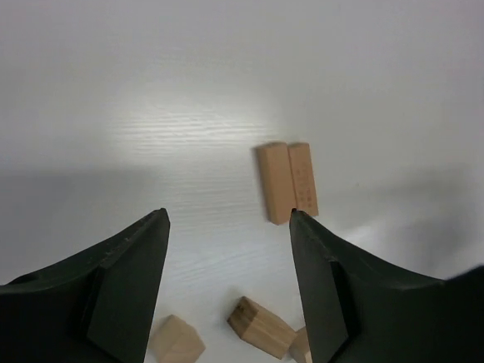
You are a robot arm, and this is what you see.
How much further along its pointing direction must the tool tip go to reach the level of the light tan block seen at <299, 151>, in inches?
5.1 inches.
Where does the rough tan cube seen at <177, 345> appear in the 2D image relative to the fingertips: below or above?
Below.
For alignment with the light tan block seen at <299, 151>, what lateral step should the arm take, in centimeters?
Right by 6.1 centimeters.
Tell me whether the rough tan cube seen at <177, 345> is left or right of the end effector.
Left.
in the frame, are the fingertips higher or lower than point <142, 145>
Lower.
